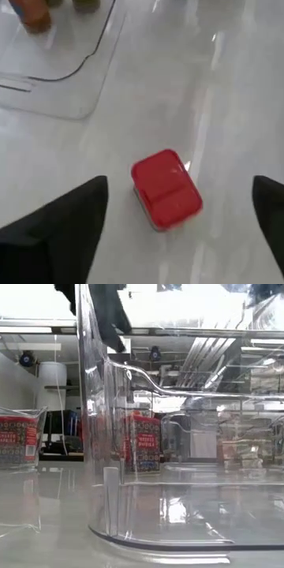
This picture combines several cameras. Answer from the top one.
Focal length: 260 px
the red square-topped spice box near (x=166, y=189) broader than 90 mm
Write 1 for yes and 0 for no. 0
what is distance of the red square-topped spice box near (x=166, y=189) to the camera It's roughly 228 mm from the lens.
